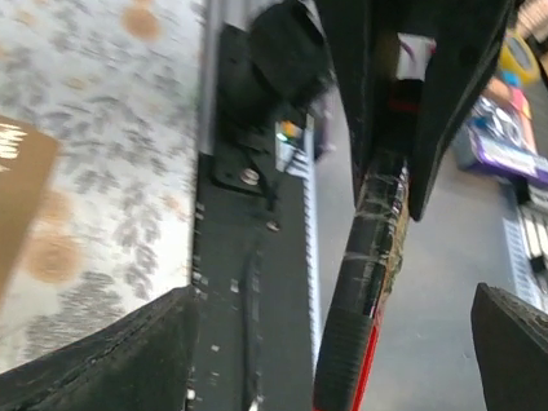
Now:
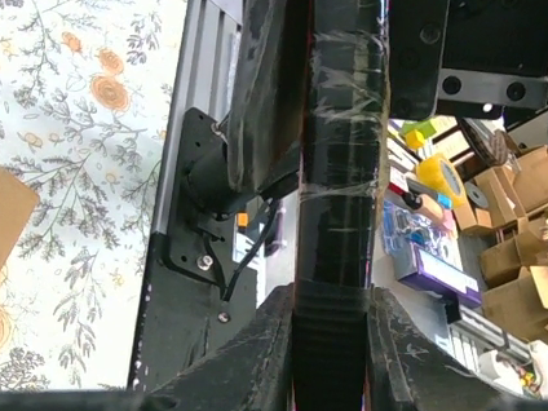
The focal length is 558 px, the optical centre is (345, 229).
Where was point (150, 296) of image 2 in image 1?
[202, 214]
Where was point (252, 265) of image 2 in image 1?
[298, 173]
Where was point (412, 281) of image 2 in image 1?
[477, 168]
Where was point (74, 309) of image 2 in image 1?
[134, 233]
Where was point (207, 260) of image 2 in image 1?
[251, 174]
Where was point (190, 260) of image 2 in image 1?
[235, 176]
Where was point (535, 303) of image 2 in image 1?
out of view
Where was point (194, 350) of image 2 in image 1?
[248, 259]
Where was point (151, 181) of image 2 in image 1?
[192, 105]
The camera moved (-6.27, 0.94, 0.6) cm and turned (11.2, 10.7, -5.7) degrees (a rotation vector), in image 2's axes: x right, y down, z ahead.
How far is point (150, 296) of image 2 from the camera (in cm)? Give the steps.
In image 1: (202, 214)
Lens distortion: small
With the camera's turn undone = (202, 214) rotated by (-11.2, -10.7, 5.7) degrees = (78, 306)
Parallax in x = 78 - 150 = -72 px
Pixels from centre = 78 - 345 = -267 px
Depth = (focal length · move right - pixels from centre · move ahead) / parallax = (558 · (-6.27) - (-267) · 0.6) / (-72) = (-3498.66 - (-160.2)) / (-72) = -3338.46 / (-72) = 46.4 cm
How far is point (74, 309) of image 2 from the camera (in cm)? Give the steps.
In image 1: (134, 233)
Lens distortion: small
With the camera's turn undone = (134, 233) rotated by (-11.2, -10.7, 5.7) degrees = (-6, 320)
Parallax in x = -6 - 74 = -80 px
Pixels from centre = -6 - 345 = -351 px
Depth = (focal length · move right - pixels from centre · move ahead) / parallax = (558 · (-6.27) - (-351) · 0.6) / (-80) = (-3498.66 - (-210.6)) / (-80) = -3288.06 / (-80) = 41.1 cm
